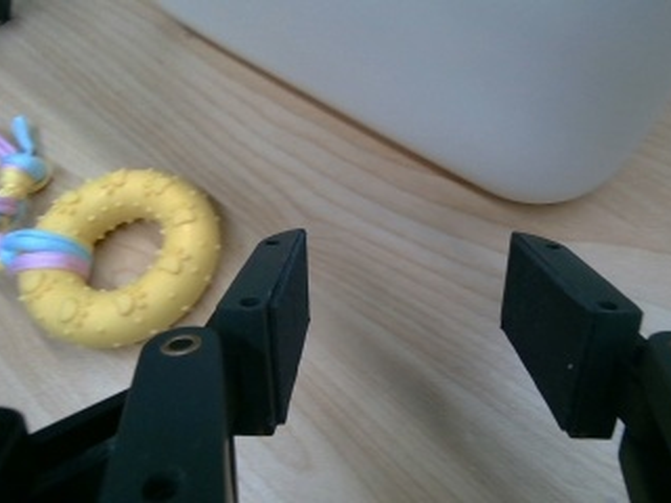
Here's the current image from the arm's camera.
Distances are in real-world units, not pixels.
how far the spot at [313, 208] from the spot at [49, 315]
Tell me briefly. 9.7cm
how far the spot at [164, 110] from the spot at [286, 263]
Tell me briefly. 15.9cm
how far the spot at [15, 154] from the spot at [495, 411]
Tell me briefly. 21.3cm
How do the spot at [495, 411] and the spot at [164, 110] compare, which is closer to the camera? Tell me briefly. The spot at [495, 411] is the nearer one.
Estimate the camera's range to the spot at [439, 170]. Tell me briefly. 18.0cm, roughly.
Out of the spot at [15, 154] and the spot at [286, 263], which one is the farther away? Tell me briefly. The spot at [15, 154] is further away.
Estimate the distance from the camera to the spot at [313, 208]. Tell me briefly. About 18.1cm from the camera.
